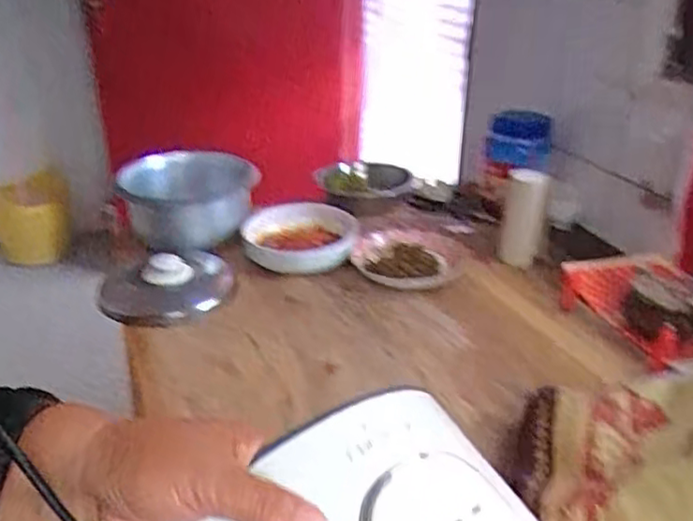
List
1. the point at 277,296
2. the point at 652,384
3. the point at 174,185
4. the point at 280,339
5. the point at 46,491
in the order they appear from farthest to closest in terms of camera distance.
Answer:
1. the point at 174,185
2. the point at 277,296
3. the point at 280,339
4. the point at 652,384
5. the point at 46,491

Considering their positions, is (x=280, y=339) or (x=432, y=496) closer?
(x=432, y=496)

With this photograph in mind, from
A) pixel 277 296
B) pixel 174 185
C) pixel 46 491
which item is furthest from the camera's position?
pixel 174 185

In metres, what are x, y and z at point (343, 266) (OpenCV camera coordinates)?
(-0.006, 0.010, 1.119)

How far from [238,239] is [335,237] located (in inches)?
7.87

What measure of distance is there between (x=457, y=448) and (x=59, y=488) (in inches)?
8.09

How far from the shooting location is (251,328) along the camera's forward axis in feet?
3.224

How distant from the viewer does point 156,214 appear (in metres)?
1.235

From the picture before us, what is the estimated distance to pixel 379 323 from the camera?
0.991m

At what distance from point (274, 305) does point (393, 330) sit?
19.5 cm

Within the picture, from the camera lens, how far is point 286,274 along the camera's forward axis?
1.141 m

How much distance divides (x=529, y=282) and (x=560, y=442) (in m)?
0.505

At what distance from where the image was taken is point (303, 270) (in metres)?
1.138

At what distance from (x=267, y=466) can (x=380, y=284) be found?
74.8 centimetres

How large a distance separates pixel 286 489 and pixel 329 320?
0.685m

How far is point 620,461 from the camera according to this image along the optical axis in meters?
0.627

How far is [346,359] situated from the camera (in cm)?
92.8

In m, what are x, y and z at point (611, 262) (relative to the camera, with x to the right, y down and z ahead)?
(0.437, 0.004, 1.096)

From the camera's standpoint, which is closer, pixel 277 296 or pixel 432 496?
pixel 432 496

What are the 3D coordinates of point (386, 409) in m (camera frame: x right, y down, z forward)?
(0.022, 0.082, 0.367)

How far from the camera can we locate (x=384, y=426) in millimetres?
359

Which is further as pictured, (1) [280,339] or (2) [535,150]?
(2) [535,150]

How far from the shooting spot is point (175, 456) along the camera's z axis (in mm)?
314
